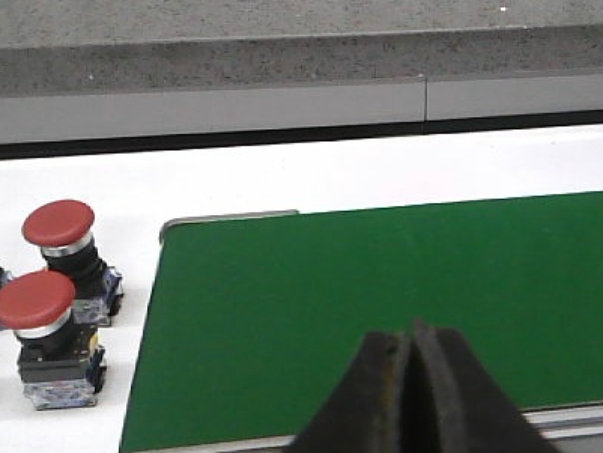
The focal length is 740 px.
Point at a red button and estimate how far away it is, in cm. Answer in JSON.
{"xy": [59, 223], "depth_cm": 41.6}
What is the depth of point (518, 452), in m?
0.079
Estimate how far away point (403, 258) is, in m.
0.403
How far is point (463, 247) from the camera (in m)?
0.409
